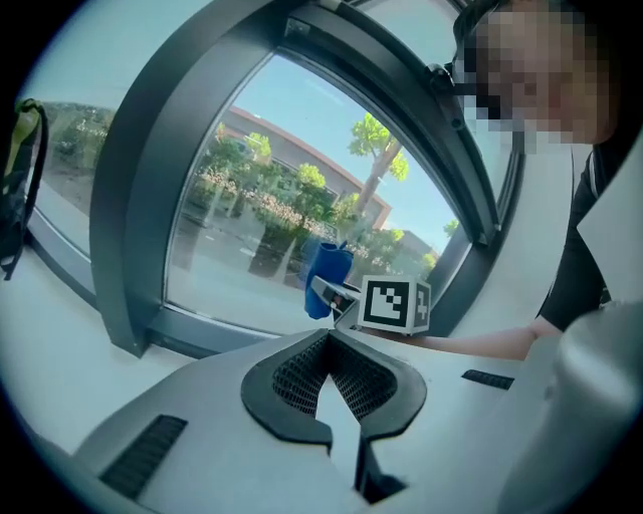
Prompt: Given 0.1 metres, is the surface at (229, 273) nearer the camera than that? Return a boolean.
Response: false

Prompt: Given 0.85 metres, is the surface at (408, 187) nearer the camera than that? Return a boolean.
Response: true

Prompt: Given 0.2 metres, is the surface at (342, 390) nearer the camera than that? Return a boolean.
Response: true

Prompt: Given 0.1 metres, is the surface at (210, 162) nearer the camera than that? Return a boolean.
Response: false

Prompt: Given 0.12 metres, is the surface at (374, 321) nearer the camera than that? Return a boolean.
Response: false

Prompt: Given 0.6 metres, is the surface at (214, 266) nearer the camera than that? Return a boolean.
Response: true

